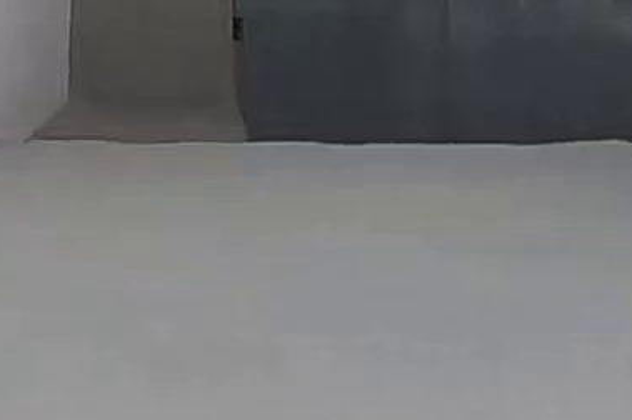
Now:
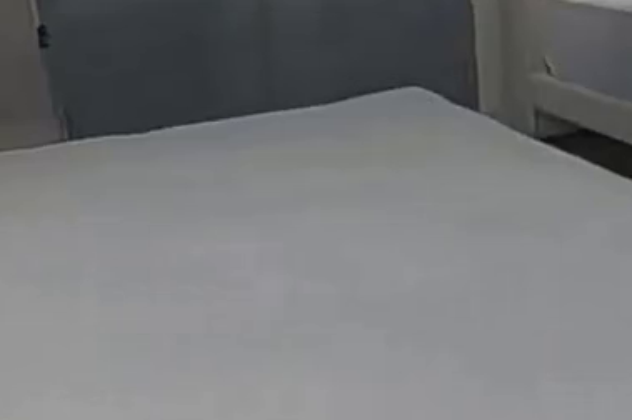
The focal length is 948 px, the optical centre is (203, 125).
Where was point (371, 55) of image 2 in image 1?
[552, 98]
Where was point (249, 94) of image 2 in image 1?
[420, 116]
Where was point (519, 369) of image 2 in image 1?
out of view
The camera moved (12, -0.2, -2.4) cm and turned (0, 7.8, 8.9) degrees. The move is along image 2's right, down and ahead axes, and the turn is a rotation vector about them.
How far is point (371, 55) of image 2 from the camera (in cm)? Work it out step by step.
In image 1: (552, 98)
Lens distortion: too large to triangulate
Depth by eye ≈ 312.9 cm
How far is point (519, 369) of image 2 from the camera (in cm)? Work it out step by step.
In image 1: out of view, so can't triangulate
Depth by eye ≈ 57.5 cm
